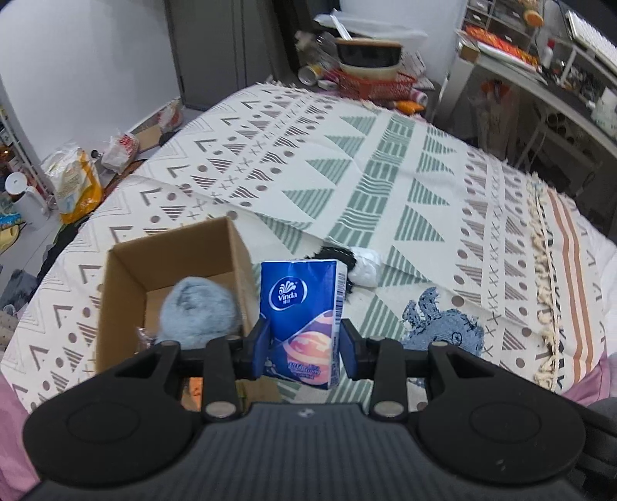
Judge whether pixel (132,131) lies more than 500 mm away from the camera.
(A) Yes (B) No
A
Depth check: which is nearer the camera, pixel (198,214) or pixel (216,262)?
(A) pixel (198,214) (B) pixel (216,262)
B
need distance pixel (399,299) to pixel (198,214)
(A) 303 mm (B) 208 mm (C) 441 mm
A
